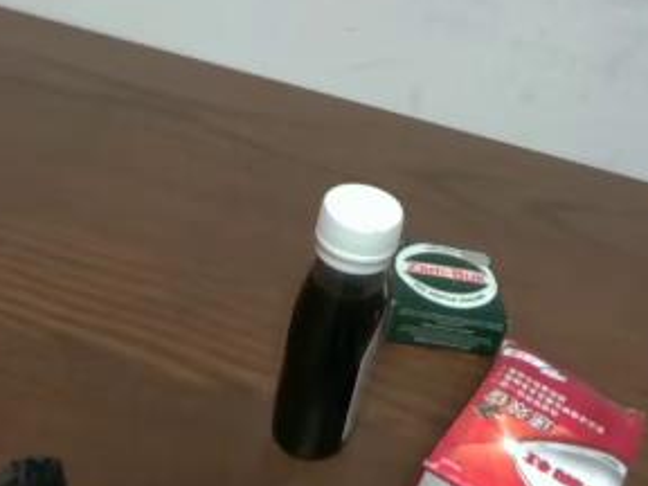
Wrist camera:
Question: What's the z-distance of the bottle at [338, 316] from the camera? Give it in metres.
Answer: It's roughly 0.264 m from the lens.

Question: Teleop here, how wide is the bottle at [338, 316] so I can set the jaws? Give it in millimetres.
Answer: I'd say 36 mm.

